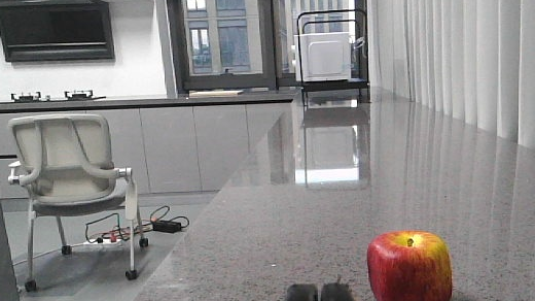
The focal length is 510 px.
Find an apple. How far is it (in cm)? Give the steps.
Position in the image: (408, 262)
Edges: (369, 278), (450, 272)
Apparent size = √((450 − 369)² + (278 − 272)²) = 81 px
Actual size ≈ 6.5 cm
Distance = focal length × actual size / apparent size = 510 × 6.5 / 81 = 40.9 cm
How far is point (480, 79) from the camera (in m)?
1.486
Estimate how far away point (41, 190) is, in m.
2.558
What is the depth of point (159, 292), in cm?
49.9
